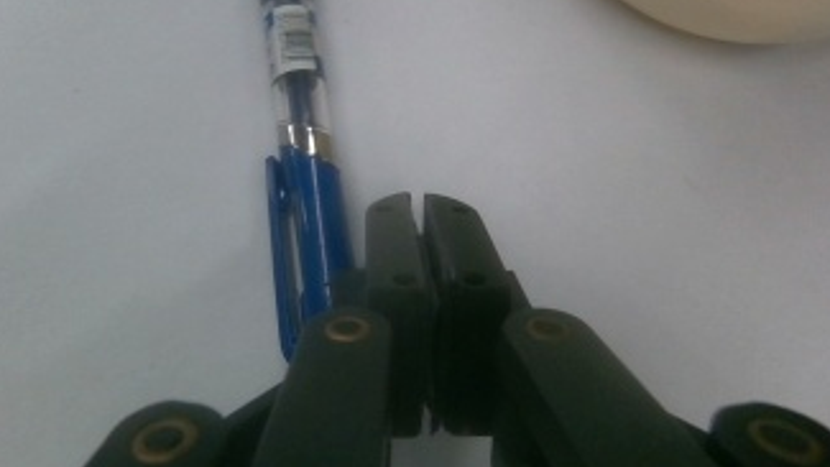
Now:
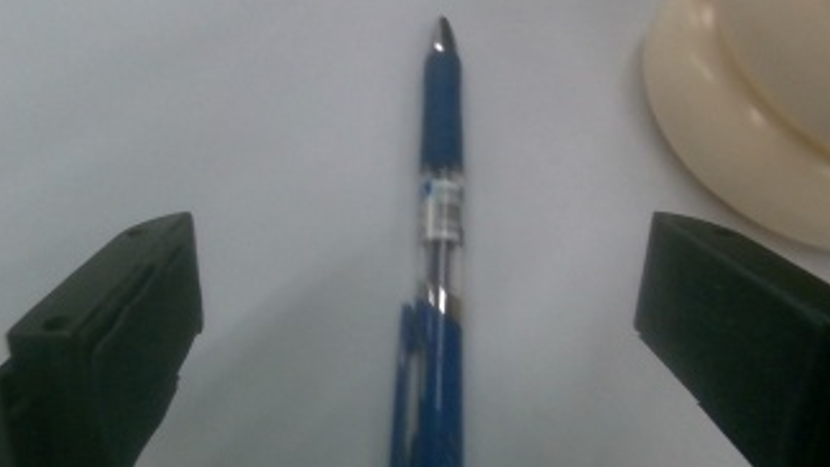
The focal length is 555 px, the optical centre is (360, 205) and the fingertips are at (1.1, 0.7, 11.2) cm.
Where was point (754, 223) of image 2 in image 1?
[664, 25]
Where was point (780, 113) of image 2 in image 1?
out of view
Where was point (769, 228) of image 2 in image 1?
[681, 28]
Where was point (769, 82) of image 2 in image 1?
out of view
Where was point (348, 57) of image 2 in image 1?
out of view
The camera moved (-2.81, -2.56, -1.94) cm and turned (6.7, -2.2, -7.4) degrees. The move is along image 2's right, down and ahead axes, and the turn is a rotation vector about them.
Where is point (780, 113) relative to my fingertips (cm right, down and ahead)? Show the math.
Same point in image 1: out of view, so can't triangulate
Estimated depth ≈ 13.1 cm
Right of the camera = (x − centre x) × depth ÷ focal length = (780 − 360) × 13.1 ÷ 555 = 9.9 cm
Down from the camera = (y − centre y) × depth ÷ focal length = (113 − 205) × 13.1 ÷ 555 = -2.2 cm
Offset = (right, down, depth) − fingertips = (9.9, -2.2, 13.1) − (1.1, 0.7, 11.2) = (8.8, -2.9, 1.9) cm
Would the fingertips close on that exact spot? no
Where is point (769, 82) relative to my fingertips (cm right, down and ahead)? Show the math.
Same point in image 1: out of view, so can't triangulate
Estimated depth ≈ 12.8 cm
Right of the camera ≈ 9.6 cm
Down from the camera ≈ -2.9 cm
Offset = (right, down, depth) − fingertips = (9.6, -2.9, 12.8) − (1.1, 0.7, 11.2) = (8.5, -3.6, 1.6) cm
Would the fingertips close on that exact spot? no
